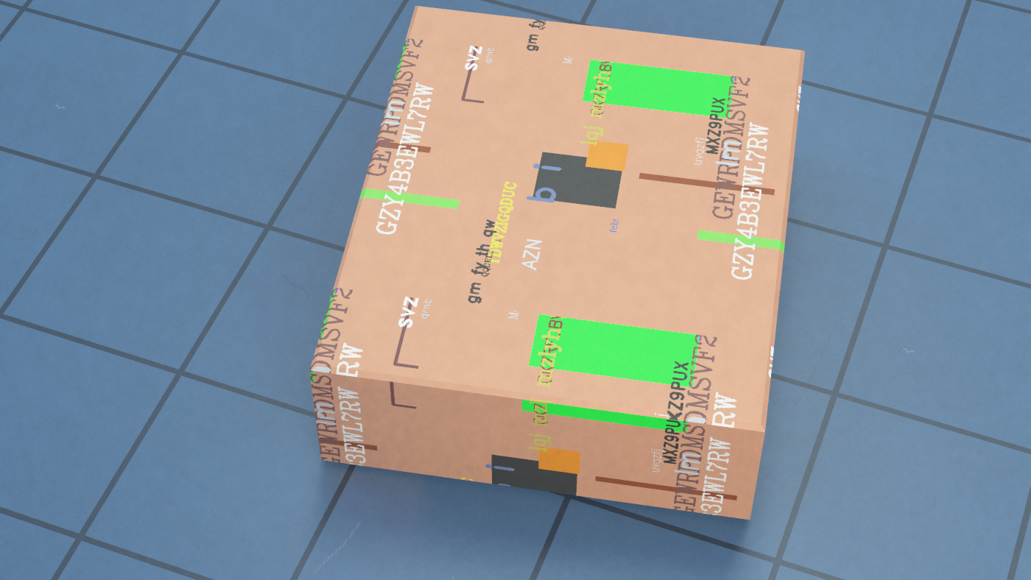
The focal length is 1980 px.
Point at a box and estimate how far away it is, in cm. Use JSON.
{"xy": [566, 263], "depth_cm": 33.2}
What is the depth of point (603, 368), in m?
0.318
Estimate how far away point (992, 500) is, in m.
0.335
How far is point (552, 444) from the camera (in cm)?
32.4
